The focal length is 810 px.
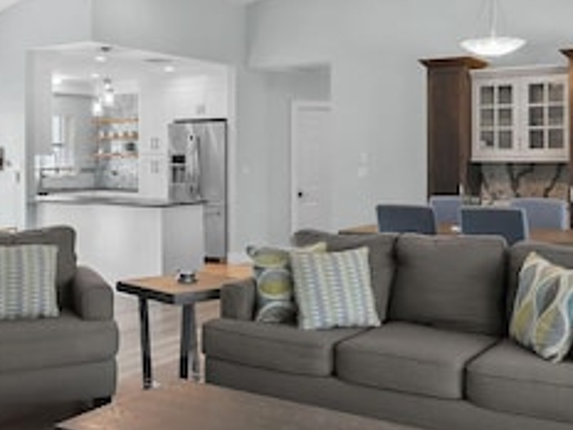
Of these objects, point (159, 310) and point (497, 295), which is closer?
point (497, 295)

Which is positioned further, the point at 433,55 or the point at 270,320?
the point at 433,55

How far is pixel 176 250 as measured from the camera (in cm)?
738

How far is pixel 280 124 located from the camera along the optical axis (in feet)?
30.7

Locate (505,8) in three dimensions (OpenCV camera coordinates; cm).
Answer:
(202, -192, 747)

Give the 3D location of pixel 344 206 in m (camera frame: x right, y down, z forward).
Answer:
(0.60, -0.10, 8.50)

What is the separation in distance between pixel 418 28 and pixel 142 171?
3.83 meters

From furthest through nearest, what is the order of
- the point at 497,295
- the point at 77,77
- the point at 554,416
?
the point at 77,77
the point at 497,295
the point at 554,416

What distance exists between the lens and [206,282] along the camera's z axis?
4.26 metres

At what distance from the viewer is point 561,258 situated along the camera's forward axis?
3658 millimetres

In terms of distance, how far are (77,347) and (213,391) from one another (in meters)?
1.12

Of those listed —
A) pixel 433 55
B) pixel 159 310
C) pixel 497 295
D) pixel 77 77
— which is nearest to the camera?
pixel 497 295

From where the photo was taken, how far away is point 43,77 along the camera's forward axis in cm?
744

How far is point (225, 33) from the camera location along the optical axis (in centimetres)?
855

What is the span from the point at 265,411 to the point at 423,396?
938 millimetres

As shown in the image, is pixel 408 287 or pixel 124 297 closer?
pixel 408 287

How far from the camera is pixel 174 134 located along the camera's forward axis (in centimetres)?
945

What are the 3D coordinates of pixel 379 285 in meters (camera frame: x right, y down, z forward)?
(0.45, 0.34, 4.04)

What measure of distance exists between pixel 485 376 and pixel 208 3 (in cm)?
595

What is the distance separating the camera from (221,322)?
4.00 m

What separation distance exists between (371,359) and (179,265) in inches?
163

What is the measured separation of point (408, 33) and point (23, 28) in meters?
3.71

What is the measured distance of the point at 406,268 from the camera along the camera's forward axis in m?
4.05
